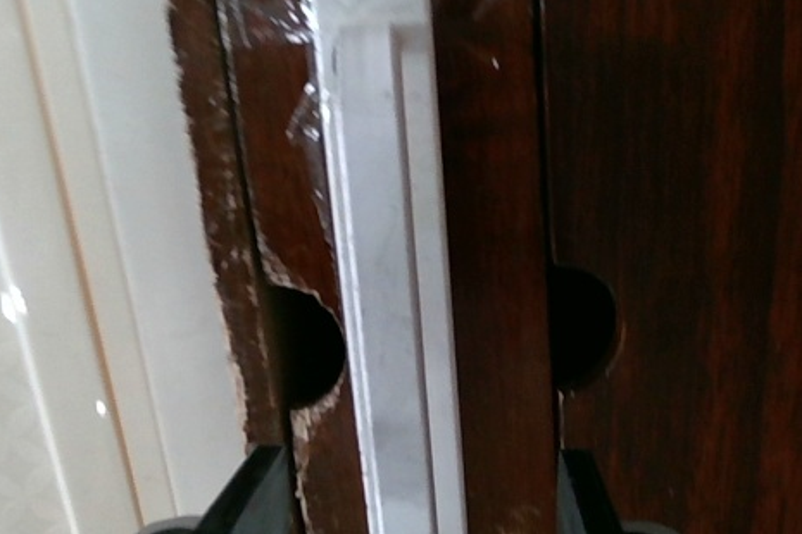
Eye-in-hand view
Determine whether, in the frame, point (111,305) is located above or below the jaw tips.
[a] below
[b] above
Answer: b
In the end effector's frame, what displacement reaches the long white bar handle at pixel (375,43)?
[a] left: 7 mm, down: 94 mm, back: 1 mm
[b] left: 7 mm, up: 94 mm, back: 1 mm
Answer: b
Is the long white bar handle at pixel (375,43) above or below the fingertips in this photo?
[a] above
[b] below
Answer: a
